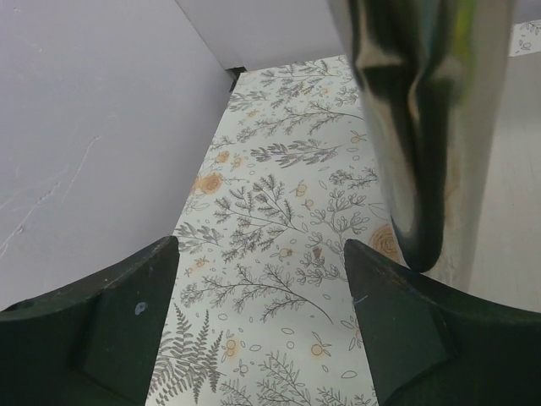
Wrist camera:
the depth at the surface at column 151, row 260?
~118mm
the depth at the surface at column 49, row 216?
~304mm
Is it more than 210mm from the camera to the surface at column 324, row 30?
Yes
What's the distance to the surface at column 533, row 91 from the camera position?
~277mm
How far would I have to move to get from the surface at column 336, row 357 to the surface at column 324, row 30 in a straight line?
~359mm
